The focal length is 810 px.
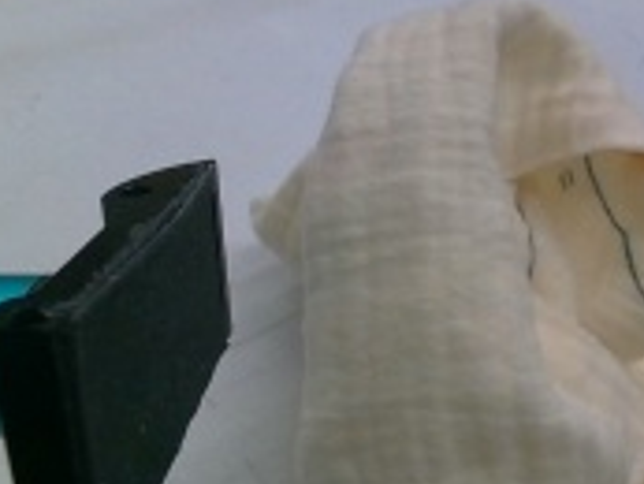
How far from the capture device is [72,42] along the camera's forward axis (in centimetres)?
33.4

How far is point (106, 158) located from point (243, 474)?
0.129 meters

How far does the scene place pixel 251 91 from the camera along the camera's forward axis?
31.2cm

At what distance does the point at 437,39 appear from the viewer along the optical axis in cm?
17.0

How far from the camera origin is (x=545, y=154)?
18.7 centimetres

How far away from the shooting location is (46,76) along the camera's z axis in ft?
1.035

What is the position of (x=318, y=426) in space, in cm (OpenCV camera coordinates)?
(0.0, 3.4, 15.6)

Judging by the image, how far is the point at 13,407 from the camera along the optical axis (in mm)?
71

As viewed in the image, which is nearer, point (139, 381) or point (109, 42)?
point (139, 381)

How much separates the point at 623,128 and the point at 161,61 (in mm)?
202

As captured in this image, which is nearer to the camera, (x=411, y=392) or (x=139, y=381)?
(x=139, y=381)

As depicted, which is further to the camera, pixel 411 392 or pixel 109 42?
pixel 109 42

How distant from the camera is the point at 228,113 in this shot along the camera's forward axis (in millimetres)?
301

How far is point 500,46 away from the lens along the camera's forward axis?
0.599 ft

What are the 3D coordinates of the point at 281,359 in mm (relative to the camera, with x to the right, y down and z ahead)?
(-10, 30, 218)

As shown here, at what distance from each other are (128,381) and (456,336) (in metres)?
0.078

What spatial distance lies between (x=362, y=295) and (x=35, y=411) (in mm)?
88

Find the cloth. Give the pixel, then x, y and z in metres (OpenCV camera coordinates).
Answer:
(493, 322), at (0.031, 0.014, 0.144)
